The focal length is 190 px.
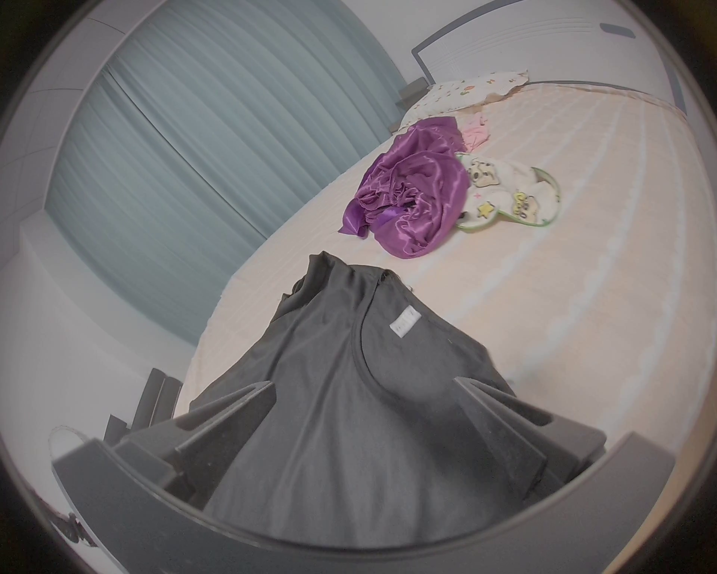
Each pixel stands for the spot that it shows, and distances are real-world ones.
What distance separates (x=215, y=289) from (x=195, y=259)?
32.9 centimetres

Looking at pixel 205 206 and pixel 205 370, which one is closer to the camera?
pixel 205 370

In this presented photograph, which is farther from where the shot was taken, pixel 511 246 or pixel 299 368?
pixel 299 368

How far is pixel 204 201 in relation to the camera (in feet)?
3.877

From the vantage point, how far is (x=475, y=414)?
0.216 ft

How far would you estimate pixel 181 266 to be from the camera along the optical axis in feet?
4.464

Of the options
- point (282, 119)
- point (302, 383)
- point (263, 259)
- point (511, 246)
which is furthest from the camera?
point (282, 119)

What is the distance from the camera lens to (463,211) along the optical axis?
20.9 centimetres

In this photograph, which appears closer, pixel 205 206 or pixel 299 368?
pixel 299 368

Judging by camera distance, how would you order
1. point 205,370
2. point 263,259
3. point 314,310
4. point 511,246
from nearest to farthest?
point 511,246 → point 314,310 → point 205,370 → point 263,259

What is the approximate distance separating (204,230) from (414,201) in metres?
1.720

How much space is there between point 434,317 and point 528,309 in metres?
0.085

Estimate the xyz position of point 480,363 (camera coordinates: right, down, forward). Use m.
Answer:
(0.092, 0.058, 0.125)

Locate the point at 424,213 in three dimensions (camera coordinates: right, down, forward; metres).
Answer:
(0.088, -0.098, 0.239)

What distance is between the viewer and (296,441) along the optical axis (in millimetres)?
168

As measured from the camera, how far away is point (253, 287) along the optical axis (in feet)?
2.152

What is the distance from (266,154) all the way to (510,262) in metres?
1.595

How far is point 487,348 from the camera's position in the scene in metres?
0.135

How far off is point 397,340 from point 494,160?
0.850 feet

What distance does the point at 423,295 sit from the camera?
0.206 meters

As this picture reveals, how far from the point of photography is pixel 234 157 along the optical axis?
1096 mm

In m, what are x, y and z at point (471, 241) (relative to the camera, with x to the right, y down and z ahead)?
(0.136, -0.055, 0.208)

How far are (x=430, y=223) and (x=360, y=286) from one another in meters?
0.123
